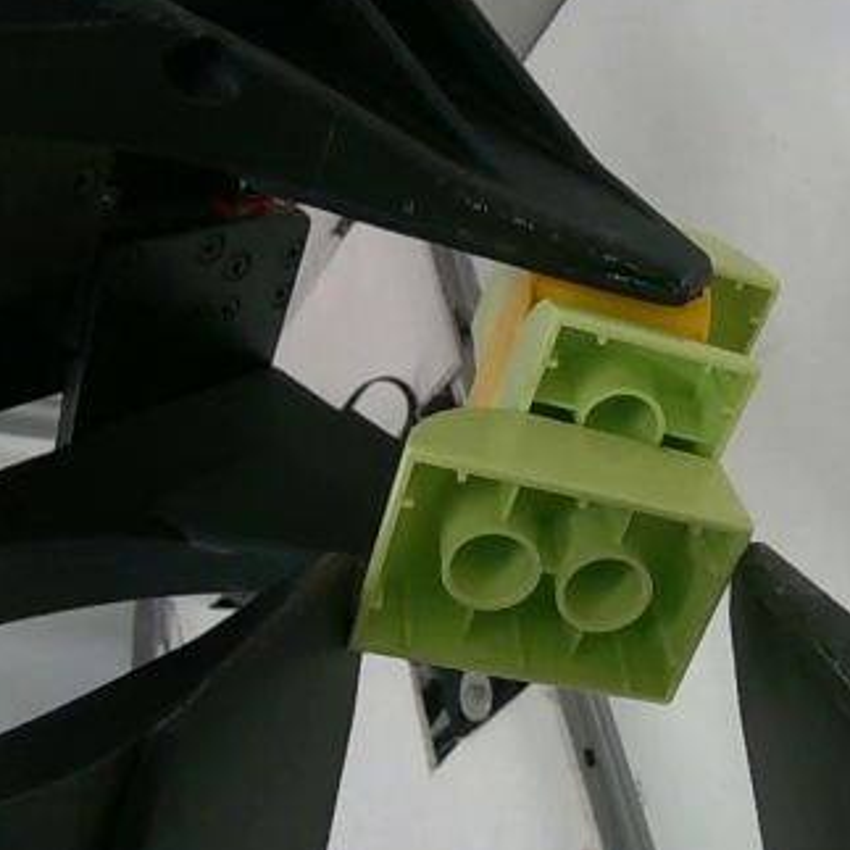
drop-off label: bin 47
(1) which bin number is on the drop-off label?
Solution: The drop-off label says bin 47.
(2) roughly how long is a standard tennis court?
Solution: About 23.8 meters (78 feet)
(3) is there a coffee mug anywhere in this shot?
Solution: No, there's no coffee mug in view.
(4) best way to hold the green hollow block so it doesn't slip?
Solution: Grip it firmly by opposite flat sides
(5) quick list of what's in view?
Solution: Green blocks, an orange-yellow piece, black gripper fingers, metal rails, white surface
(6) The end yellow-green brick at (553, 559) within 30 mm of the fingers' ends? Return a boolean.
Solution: true
